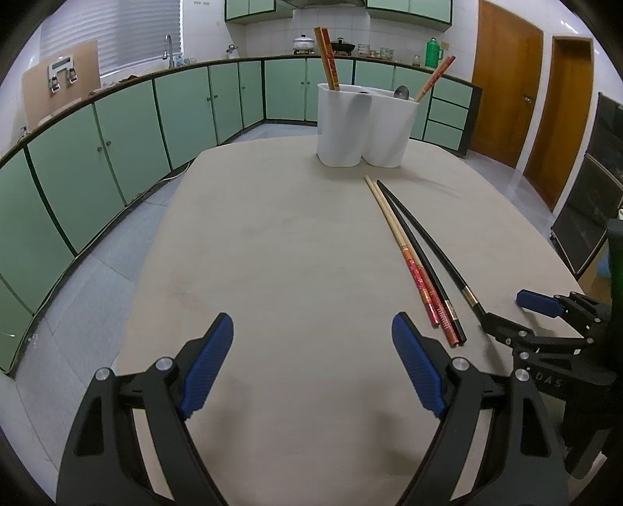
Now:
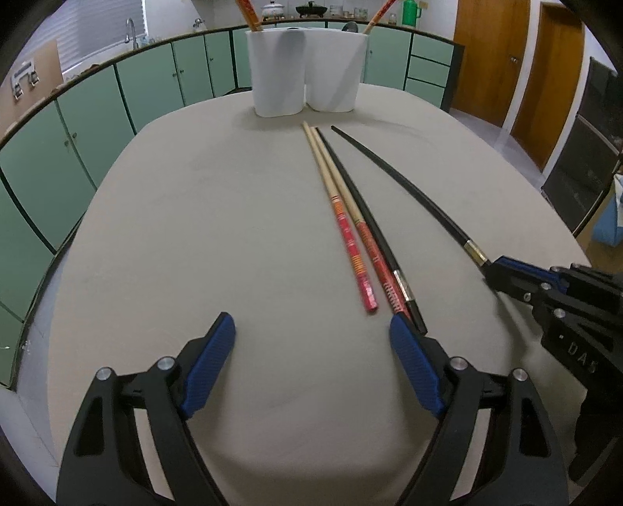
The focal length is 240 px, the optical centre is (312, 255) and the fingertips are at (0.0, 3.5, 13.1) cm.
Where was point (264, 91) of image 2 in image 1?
[333, 145]
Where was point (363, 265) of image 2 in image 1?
[427, 296]
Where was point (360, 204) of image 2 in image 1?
[419, 252]
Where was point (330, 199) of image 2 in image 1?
[401, 248]
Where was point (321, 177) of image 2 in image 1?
[391, 229]
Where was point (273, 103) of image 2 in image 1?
[339, 156]
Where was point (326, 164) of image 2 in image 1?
[392, 218]
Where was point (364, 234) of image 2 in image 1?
[424, 275]
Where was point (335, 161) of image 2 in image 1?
[397, 216]
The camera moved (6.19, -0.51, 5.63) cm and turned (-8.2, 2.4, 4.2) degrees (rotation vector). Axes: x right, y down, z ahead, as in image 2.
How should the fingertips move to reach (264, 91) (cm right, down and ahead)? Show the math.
Same point in image 1: (333, 145)
Lens distortion: too large to triangulate
Depth by eye ≈ 23.9 cm
Right of the camera ≈ -5.9 cm
Down from the camera ≈ -20.1 cm
From the fingertips = (right, down, depth) - fingertips = (-5.9, -20.1, 23.9) - (0.0, 3.5, 13.1) = (-5.9, -23.6, 10.8) cm
Would the fingertips close on that exact spot? no
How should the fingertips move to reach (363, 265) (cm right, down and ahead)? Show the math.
Same point in image 1: (427, 296)
Lens distortion: too large to triangulate
Depth by eye ≈ 13.7 cm
Right of the camera = (x - centre x) * depth / focal length = (363 - 312) * 13.7 / 240 = 2.9 cm
Down from the camera = (y - centre y) * depth / focal length = (265 - 255) * 13.7 / 240 = 0.6 cm
From the fingertips = (right, down, depth) - fingertips = (2.9, 0.6, 13.7) - (0.0, 3.5, 13.1) = (2.9, -2.9, 0.6) cm
Would the fingertips close on that exact spot? no
